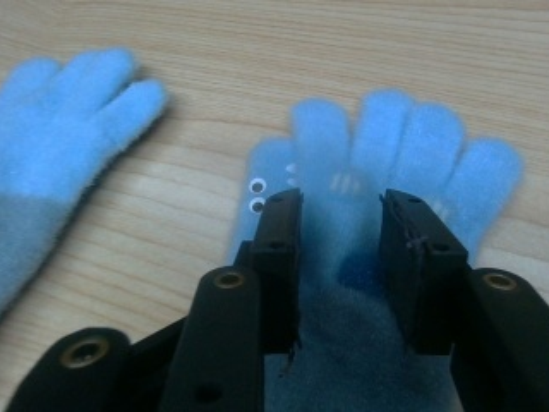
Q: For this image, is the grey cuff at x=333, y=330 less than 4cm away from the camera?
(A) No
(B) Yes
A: A
